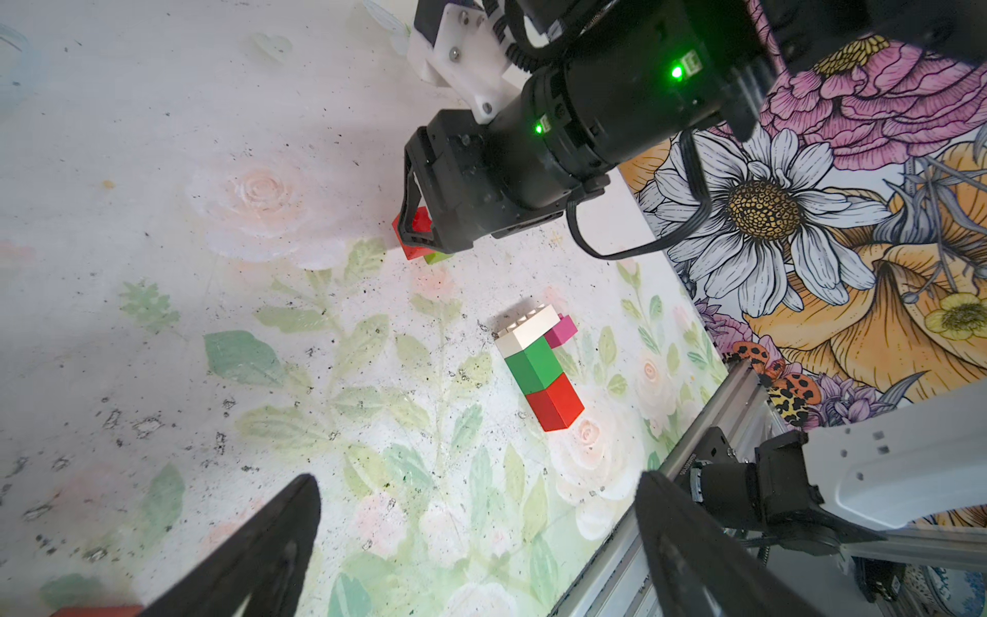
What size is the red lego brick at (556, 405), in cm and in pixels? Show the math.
Real size ≈ 4.3 cm
Opposite edges: (536, 417), (576, 394)
Size in pixels = √((576 - 536)² + (417 - 394)²) = 46 px
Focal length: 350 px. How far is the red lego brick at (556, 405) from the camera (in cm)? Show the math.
Distance from the camera = focal length · real size / size in pixels = 350 · 4.3 / 46 = 32.7 cm
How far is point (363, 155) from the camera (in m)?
0.344
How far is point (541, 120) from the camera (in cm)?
16.2
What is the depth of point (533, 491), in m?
0.308
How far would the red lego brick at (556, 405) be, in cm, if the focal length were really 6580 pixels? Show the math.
Distance from the camera = focal length · real size / size in pixels = 6580 · 4.3 / 46 = 615.1 cm
